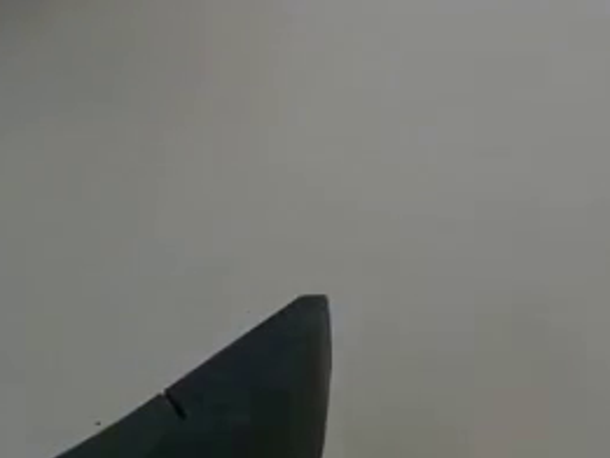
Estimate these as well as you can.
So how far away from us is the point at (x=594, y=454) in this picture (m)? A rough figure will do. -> 0.17 m
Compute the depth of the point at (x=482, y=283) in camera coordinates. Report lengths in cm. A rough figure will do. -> 20 cm
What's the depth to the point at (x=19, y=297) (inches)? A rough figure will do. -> 11 in
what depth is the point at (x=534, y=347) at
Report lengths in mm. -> 185 mm
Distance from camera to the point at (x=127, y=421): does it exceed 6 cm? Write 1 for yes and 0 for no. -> 1
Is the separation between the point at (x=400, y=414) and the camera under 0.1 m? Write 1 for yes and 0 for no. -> 0
